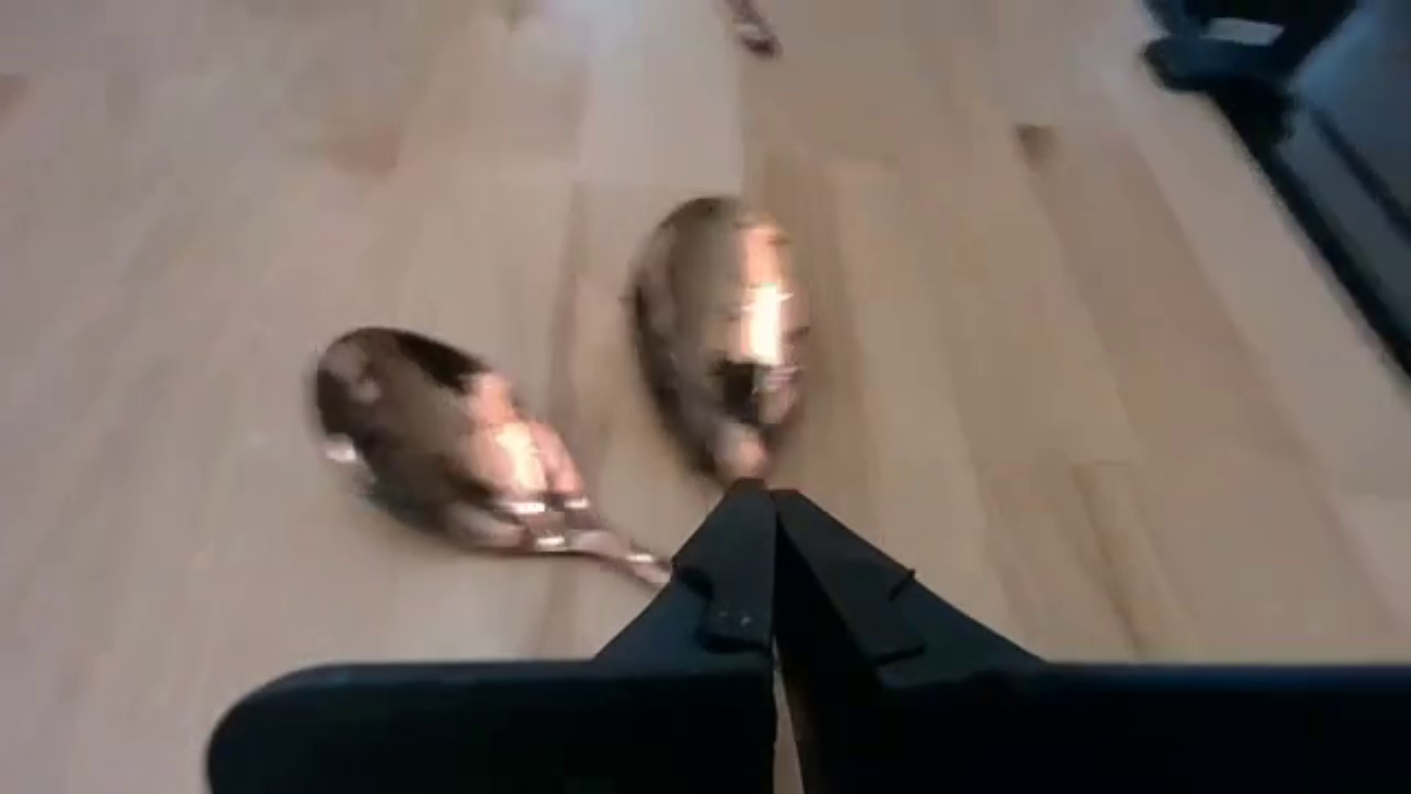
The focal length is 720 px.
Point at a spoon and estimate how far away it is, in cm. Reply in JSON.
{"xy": [433, 433], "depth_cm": 12.6}
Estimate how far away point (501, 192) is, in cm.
18.4
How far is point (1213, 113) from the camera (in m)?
0.263
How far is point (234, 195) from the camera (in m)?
0.171
